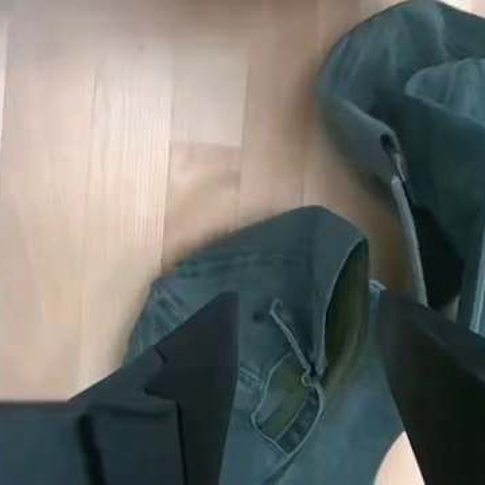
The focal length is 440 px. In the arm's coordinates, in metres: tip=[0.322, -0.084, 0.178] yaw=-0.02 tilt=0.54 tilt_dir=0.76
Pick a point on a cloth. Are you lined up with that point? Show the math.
Cloth: at (313, 411)
Going straight down, the gripper lands at: (163, 276)
Error right in the image ≈ 0.108 m
Error up in the image ≈ -0.100 m
Image right, in the arm's axes = (cos(yaw), sin(yaw)) = (cos(-0.02), sin(-0.02)) = (1.000, -0.020)
Image up, in the arm's axes = (-sin(yaw), cos(yaw)) = (0.020, 1.000)
Move = error right · image right + error up · image up = 0.108 · (1.000, -0.020) + (-0.100) · (0.020, 1.000) = (0.106, -0.102) m
Goal = tip + move = (0.322, -0.084) + (0.106, -0.102) = (0.428, -0.186) m
Length of the move = √(0.106² + (-0.102)²) = 0.147 m
Lined up (within 0.02 m)? 0.147 ≥ 0.02, so no
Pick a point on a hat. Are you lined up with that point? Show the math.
Hat: at (454, 123)
Going straight down, the gripper lands at: (163, 276)
Error right in the image ≈ 0.150 m
Error up in the image ≈ 0.091 m
Image right, in the arm's axes = (cos(yaw), sin(yaw)) = (cos(-0.02), sin(-0.02)) = (1.000, -0.020)
Image up, in the arm's axes = (-sin(yaw), cos(yaw)) = (0.020, 1.000)
Move = error right · image right + error up · image up = 0.150 · (1.000, -0.020) + 0.091 · (0.020, 1.000) = (0.152, 0.088) m
Goal = tip + move = (0.322, -0.084) + (0.152, 0.088) = (0.474, 0.004) m
Length of the move = √(0.152² + 0.088²) = 0.176 m
Lined up (within 0.02 m)? 0.176 ≥ 0.02, so no
